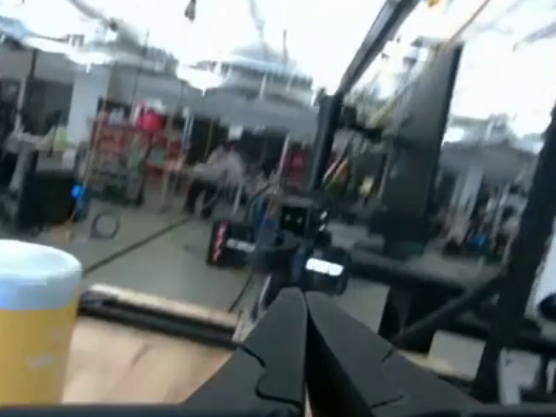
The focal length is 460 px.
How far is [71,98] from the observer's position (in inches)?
135.65

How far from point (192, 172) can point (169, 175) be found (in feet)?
0.59

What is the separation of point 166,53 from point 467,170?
2.41 metres

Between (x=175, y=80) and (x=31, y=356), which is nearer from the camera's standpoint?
(x=31, y=356)

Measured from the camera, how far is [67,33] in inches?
134.14

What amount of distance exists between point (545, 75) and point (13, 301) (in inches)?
144.94

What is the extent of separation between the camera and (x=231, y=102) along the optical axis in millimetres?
3534

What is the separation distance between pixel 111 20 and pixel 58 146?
102.0cm

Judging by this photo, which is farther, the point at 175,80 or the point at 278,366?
the point at 175,80

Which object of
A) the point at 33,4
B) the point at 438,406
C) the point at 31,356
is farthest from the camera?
the point at 33,4

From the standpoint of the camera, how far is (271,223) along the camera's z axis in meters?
0.56

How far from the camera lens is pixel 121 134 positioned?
3.51 metres

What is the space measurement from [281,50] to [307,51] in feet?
0.63

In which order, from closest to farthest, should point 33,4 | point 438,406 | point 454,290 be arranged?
point 438,406, point 454,290, point 33,4

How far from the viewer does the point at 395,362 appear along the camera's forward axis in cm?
6.9

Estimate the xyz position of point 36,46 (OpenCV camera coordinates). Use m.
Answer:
(-1.816, -1.216, 3.407)

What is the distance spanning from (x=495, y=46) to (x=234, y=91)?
188.2 cm

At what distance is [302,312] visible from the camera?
9.1 centimetres

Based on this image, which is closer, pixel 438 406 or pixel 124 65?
pixel 438 406

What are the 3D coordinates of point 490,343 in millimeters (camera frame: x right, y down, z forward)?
(328, 210, 712)

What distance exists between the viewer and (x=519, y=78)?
328.8 cm

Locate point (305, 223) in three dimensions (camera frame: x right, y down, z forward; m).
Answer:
(0.034, 0.019, 0.578)

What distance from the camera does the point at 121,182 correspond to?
3562 mm
